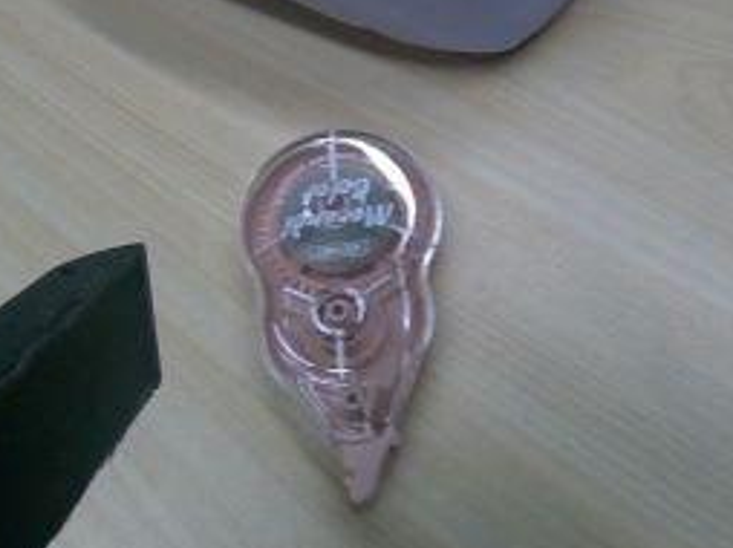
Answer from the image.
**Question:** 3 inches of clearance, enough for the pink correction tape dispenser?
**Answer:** Yes

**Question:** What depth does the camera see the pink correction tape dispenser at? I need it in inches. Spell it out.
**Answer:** Six inches

